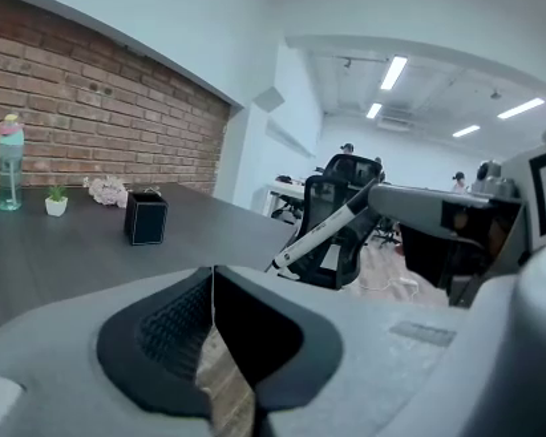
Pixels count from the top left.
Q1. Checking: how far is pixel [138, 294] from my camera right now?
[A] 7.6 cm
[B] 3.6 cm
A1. [A] 7.6 cm

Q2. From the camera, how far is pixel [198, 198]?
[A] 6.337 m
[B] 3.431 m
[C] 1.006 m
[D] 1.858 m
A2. [C] 1.006 m

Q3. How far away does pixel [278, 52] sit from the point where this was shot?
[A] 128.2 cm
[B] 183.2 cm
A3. [A] 128.2 cm

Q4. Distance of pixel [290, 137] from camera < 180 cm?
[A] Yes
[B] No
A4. [B] No

